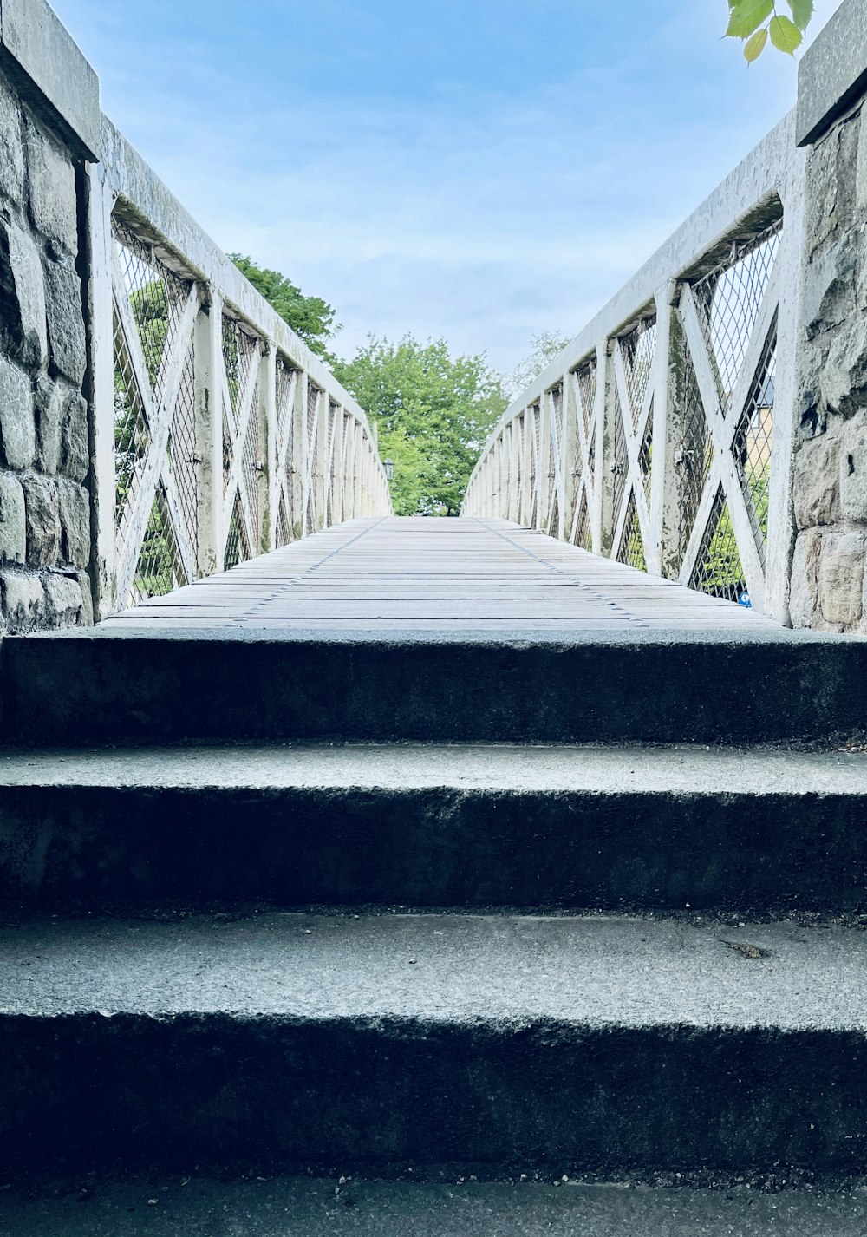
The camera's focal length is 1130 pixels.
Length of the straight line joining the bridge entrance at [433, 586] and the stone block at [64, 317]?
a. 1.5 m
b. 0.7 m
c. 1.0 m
a
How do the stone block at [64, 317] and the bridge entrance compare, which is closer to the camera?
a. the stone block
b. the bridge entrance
a
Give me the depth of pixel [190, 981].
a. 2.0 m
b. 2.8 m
a
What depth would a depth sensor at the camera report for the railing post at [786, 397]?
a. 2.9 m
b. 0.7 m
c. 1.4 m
a
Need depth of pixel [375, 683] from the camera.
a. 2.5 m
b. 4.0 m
a
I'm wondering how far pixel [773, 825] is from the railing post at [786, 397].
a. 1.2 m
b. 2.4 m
a
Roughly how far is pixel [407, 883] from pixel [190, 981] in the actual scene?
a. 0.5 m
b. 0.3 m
a
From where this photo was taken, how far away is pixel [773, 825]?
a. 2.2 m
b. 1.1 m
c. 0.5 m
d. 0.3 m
a
